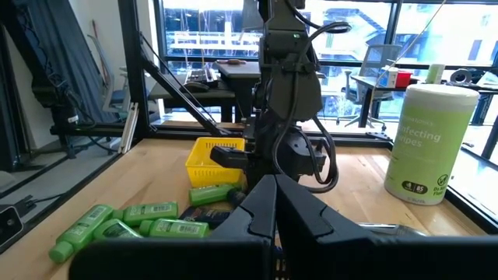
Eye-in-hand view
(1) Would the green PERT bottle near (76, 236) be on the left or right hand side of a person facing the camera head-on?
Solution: Right.
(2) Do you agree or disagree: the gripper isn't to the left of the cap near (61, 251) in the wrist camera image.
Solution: Agree.
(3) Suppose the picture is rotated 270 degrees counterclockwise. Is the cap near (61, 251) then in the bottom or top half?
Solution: Top.
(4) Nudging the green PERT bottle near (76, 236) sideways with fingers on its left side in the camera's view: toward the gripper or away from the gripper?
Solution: Toward the gripper.
